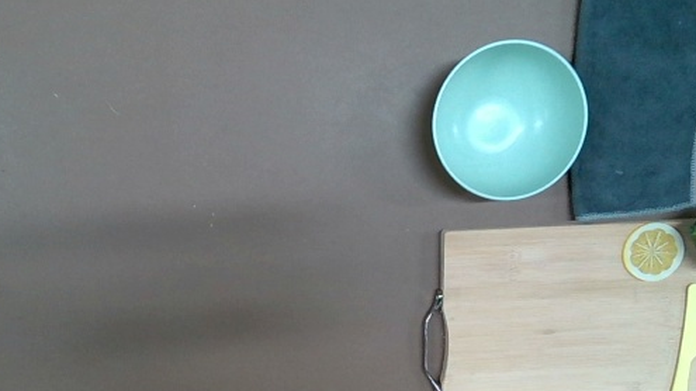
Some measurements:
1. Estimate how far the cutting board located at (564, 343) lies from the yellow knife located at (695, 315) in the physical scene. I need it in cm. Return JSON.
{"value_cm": 13.3}
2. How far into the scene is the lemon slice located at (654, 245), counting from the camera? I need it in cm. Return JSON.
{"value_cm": 52.5}
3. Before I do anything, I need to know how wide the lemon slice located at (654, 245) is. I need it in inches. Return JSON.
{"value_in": 2.3}
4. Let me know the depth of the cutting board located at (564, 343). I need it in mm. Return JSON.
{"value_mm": 549}
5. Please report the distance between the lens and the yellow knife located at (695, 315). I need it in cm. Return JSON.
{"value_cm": 54.2}
